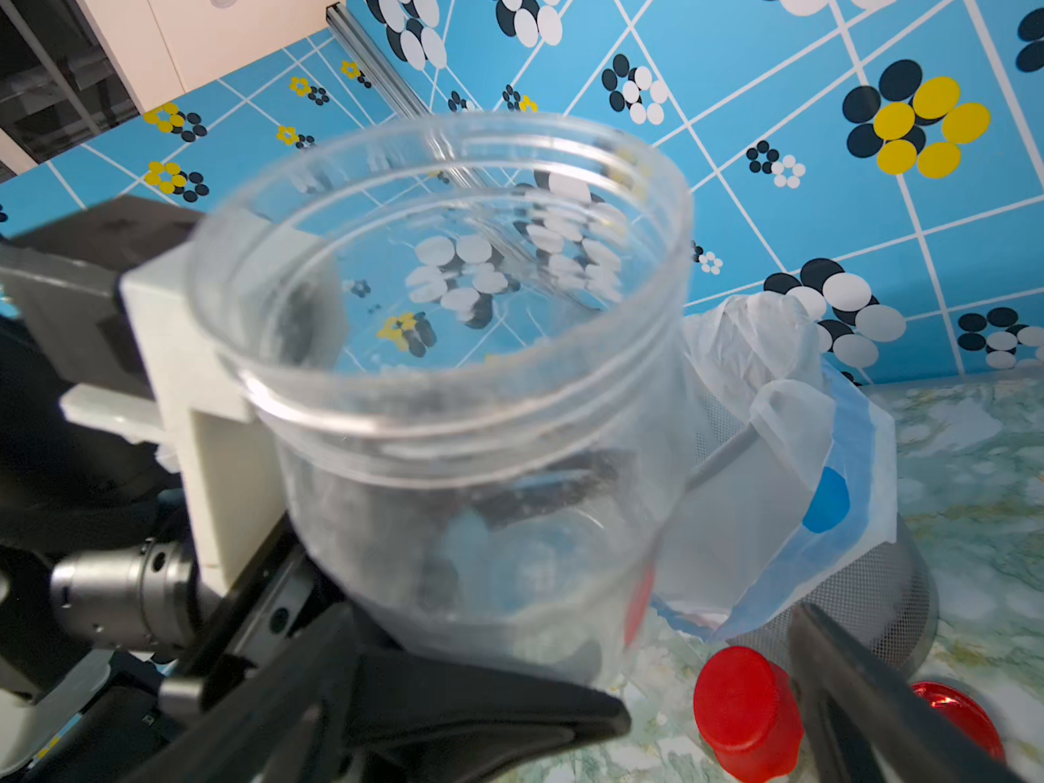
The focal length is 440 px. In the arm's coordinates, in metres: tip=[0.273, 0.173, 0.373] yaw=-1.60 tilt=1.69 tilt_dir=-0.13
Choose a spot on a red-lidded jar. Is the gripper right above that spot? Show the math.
Red-lidded jar: pixel (748, 710)
Going straight down, the gripper lands: below the image
Offset right in the image ~ -0.033 m
Offset up in the image ~ 0.140 m
Image right, in the arm's axes = (cos(yaw), sin(yaw)) = (cos(-1.60), sin(-1.60)) = (-0.029, -1.000)
Image up, in the arm's axes = (-sin(yaw), cos(yaw)) = (1.000, -0.029)
Move = offset right * image right + offset up * image up = -0.033 * (-0.029, -1.000) + 0.140 * (1.000, -0.029) = (0.141, 0.029) m
Target = tip + move = (0.273, 0.173) + (0.141, 0.029) = (0.414, 0.202) m
Length of the move = sqrt(0.141**2 + 0.029**2) = 0.144 m
Lined up (within 0.02 m)? 0.144 >= 0.02, so no
